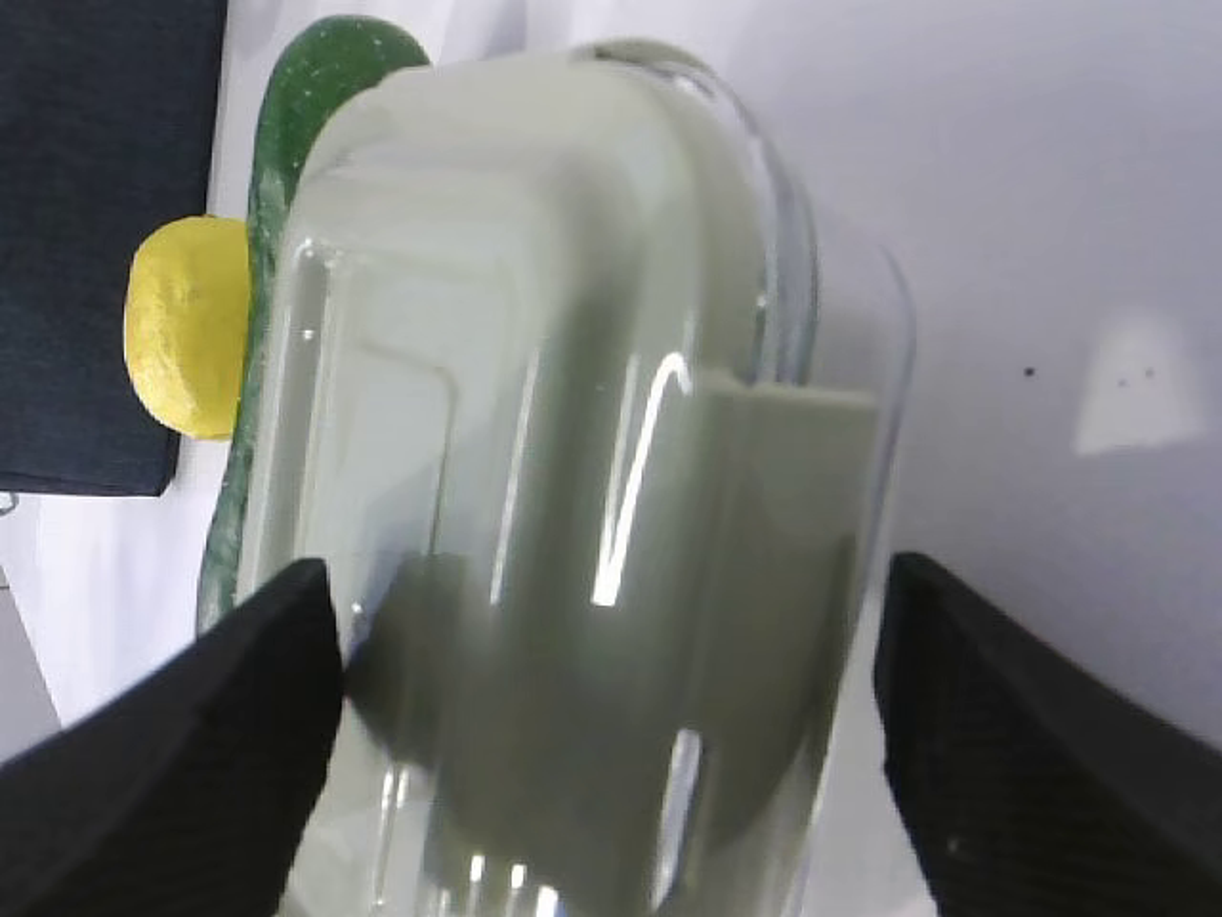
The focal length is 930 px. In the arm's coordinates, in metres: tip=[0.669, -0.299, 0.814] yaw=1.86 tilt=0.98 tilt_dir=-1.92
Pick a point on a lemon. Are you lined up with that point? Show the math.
Lemon: at (188, 285)
Spot straight below the gripper: (606, 620)
Error right in the image ≈ -0.186 m
Error up in the image ≈ 0.079 m
Image right, in the arm's axes = (cos(yaw), sin(yaw)) = (cos(1.86), sin(1.86)) = (-0.285, 0.958)
Image up, in the arm's axes = (-sin(yaw), cos(yaw)) = (-0.958, -0.285)
Move = error right × image right + error up × image up = -0.186 × (-0.285, 0.958) + 0.079 × (-0.958, -0.285) = (-0.023, -0.201) m
Goal = tip + move = (0.669, -0.299) + (-0.023, -0.201) = (0.646, -0.500) m
Length of the move = √((-0.023)² + (-0.201)²) = 0.202 m
Lined up (within 0.02 m)? 0.202 ≥ 0.02, so no
